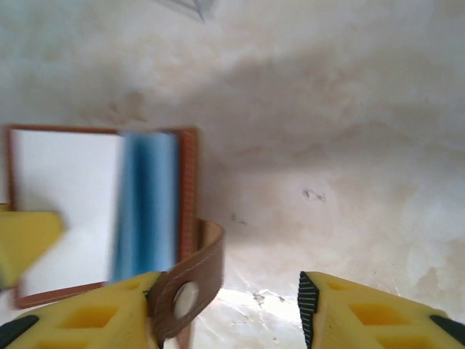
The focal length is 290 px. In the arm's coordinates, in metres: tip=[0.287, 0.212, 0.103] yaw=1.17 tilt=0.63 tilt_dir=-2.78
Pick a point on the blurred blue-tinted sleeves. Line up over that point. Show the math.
Blurred blue-tinted sleeves: pixel (149, 207)
Spot straight below the gripper: (301, 232)
Offset right in the picture ≈ -0.052 m
Offset up in the picture ≈ 0.021 m
Picture right, in the arm's axes = (cos(yaw), sin(yaw)) = (cos(1.17), sin(1.17)) = (0.390, 0.921)
Picture up, in the arm's axes = (-sin(yaw), cos(yaw)) = (-0.921, 0.390)
Move = offset right · picture right + offset up · picture up = -0.052 · (0.390, 0.921) + 0.021 · (-0.921, 0.390) = (-0.040, -0.040) m
Goal = tip + move = (0.287, 0.212) + (-0.040, -0.040) = (0.247, 0.172) m
Distance to move = √((-0.040)² + (-0.040)²) = 0.057 m
Lined up to begin with (within 0.02 m)? 0.057 ≥ 0.02, so no
